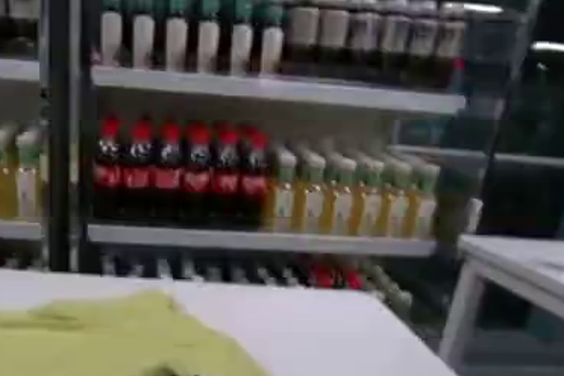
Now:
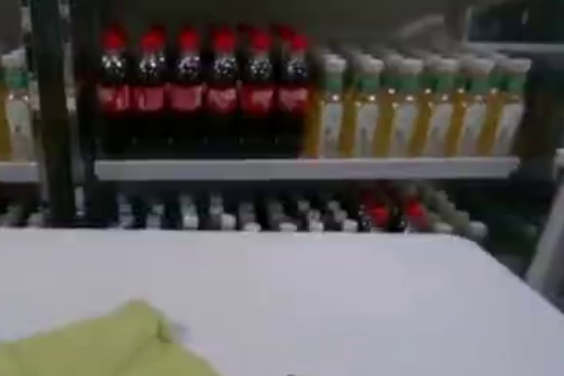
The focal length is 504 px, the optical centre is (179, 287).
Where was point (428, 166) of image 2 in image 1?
[362, 244]
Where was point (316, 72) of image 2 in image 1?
[272, 164]
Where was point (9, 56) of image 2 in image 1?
[22, 137]
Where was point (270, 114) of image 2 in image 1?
[235, 195]
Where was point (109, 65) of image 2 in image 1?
[105, 149]
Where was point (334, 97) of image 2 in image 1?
[286, 185]
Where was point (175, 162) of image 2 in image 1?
[155, 230]
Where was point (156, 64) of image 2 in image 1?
[144, 150]
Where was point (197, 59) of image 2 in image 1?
[177, 148]
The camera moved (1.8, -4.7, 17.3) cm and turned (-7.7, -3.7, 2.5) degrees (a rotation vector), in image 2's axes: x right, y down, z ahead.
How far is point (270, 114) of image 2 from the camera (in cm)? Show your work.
Same point in image 1: (235, 195)
Lens distortion: small
Corrected for the turn = (235, 195) rotated by (7.7, 3.7, -2.5) degrees = (265, 118)
Disparity in x = 265 - 270 = -5 px, too small to triangulate
Depth: about 100.4 cm
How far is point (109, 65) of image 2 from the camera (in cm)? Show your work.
Same point in image 1: (105, 149)
Lens distortion: small
Corrected for the turn = (105, 149) rotated by (7.7, 3.7, -2.5) degrees = (128, 77)
Disparity in x = 128 - 109 = 19 px
Pixels from centre = 128 - 179 = -51 px
Depth = (focal length * move right - pixels from centre * move ahead) / disparity = (504 * 1.8 - (-51) * 17.3) / 19 = (907.2 - (-882.3)) / 19 = 1789.5 / 19 = 94.2 cm
